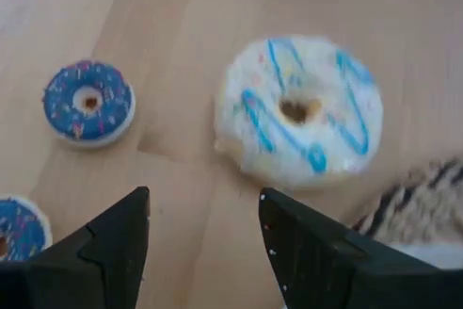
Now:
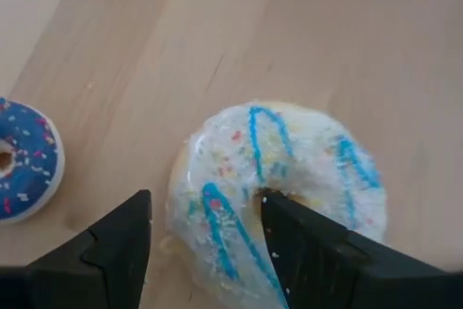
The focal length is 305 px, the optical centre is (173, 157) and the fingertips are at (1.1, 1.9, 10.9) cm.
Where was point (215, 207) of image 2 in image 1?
[252, 105]
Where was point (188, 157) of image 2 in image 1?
[228, 78]
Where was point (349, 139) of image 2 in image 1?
[345, 53]
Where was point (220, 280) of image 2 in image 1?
[263, 155]
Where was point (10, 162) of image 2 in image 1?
[97, 103]
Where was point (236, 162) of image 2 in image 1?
[263, 76]
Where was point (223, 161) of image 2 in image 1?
[253, 76]
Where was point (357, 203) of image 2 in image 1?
[356, 94]
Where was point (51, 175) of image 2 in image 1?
[129, 105]
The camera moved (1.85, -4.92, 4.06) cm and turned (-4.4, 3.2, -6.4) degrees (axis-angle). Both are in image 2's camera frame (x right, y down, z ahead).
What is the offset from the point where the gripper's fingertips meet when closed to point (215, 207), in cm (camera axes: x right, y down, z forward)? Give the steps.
Match in image 1: (252, 105)
Lens distortion: small
With the camera's turn undone = (252, 105) rotated by (4.4, -3.2, 6.4) degrees = (242, 90)
Disparity in y = 90 - 207 = -117 px
Pixels from centre = 90 - 157 = -67 px
Depth = (focal length × move down - pixels from centre × move ahead) / disparity = (305 × (-4.92) - (-67) × 4.06) / (-117) = (-1500.6 - (-272.02)) / (-117) = -1228.58 / (-117) = 10.5 cm
Right of the camera = (x - centre x) × depth / focal length = (215 - 173) × 10.5 / 305 = 1.4 cm
Down from the camera = (y - centre y) × depth / focal length = (207 - 157) × 10.5 / 305 = 1.7 cm
From the fingertips = (right, down, depth) - fingertips = (1.4, 1.7, 10.5) - (1.1, 1.9, 10.9) = (0.3, -0.2, -0.4) cm
Between the fingers? yes
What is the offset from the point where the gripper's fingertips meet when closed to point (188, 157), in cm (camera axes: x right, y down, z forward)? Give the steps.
Match in image 1: (228, 78)
Lens distortion: small
With the camera's turn undone = (228, 78) rotated by (4.4, -3.2, 6.4) degrees = (221, 59)
Disparity in y = 59 - 157 = -98 px
Pixels from centre = 59 - 157 = -98 px
Depth = (focal length × move down - pixels from centre × move ahead) / disparity = (305 × (-4.92) - (-98) × 4.06) / (-98) = (-1500.6 - (-397.88)) / (-98) = -1102.72 / (-98) = 11.3 cm
Right of the camera = (x - centre x) × depth / focal length = (188 - 173) × 11.3 / 305 = 0.6 cm
Down from the camera = (y - centre y) × depth / focal length = (157 - 157) × 11.3 / 305 = 0.0 cm
From the fingertips = (right, down, depth) - fingertips = (0.6, 0.0, 11.3) - (1.1, 1.9, 10.9) = (-0.5, -1.9, 0.4) cm
Between the fingers? maybe
